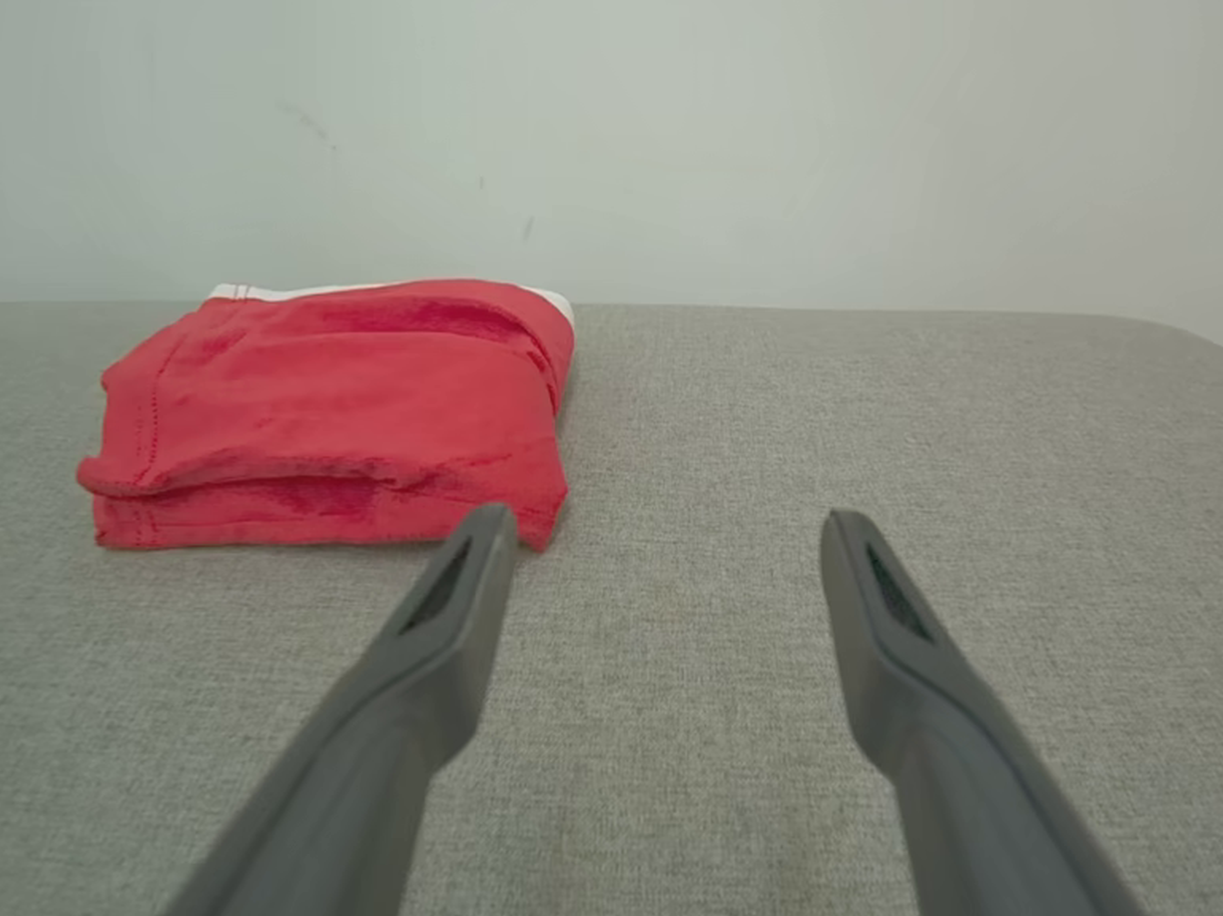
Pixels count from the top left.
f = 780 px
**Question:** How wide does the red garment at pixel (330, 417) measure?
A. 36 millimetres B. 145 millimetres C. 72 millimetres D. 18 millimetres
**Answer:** B

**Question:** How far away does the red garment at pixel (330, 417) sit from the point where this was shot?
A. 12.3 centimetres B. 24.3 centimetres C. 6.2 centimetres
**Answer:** B

